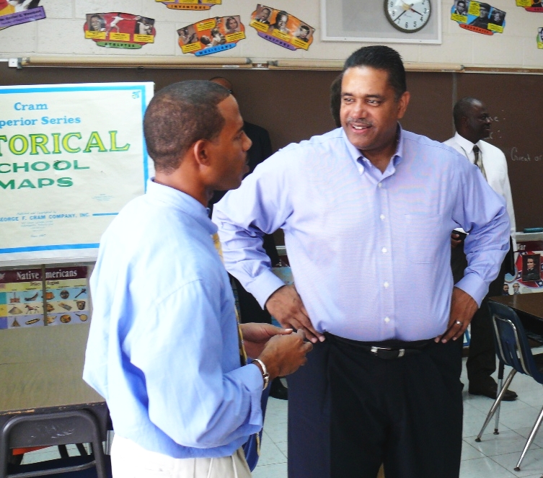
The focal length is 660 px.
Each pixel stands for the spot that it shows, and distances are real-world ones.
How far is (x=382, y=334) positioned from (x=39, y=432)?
111 centimetres

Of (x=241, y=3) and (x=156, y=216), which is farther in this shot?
(x=241, y=3)

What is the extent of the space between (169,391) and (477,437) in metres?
2.92

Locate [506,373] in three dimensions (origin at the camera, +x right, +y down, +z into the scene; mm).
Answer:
(1683, 960, 4742)

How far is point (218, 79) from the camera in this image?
13.7ft

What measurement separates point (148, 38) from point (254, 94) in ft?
2.48

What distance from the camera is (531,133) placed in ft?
16.2

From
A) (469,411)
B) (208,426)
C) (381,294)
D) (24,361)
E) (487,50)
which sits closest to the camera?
(208,426)

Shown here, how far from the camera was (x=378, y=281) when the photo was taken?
183cm

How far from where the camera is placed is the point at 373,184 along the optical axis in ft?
6.09

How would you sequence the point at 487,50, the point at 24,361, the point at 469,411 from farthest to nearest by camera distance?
the point at 487,50 → the point at 469,411 → the point at 24,361

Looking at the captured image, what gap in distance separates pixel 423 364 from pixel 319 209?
522mm

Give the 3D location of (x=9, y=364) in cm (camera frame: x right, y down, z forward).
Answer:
(-95, 46, 241)

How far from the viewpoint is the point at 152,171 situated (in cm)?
379

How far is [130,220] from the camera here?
3.96 ft

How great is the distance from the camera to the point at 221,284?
1183mm

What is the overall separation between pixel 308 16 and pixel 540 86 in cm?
186

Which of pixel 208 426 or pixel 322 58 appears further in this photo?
pixel 322 58

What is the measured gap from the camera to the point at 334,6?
446 centimetres

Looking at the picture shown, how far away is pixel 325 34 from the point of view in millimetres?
4457

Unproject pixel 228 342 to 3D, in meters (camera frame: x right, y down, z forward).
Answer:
(-0.08, 0.20, 1.25)

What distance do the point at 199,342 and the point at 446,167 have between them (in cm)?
109

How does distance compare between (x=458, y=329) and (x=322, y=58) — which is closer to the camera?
(x=458, y=329)
